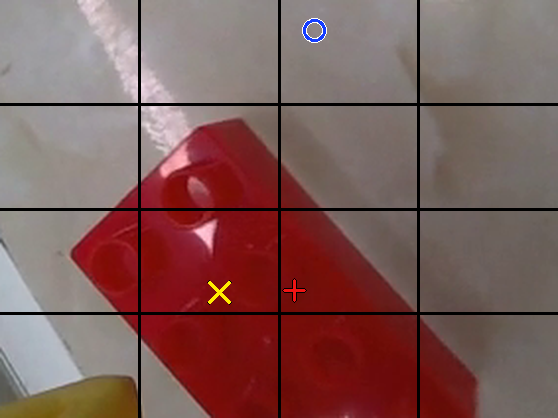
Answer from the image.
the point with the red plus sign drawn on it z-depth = 0.121 m.
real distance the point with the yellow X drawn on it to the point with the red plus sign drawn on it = 0.012 m.
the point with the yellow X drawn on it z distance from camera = 0.124 m.
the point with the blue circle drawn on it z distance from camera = 0.133 m.
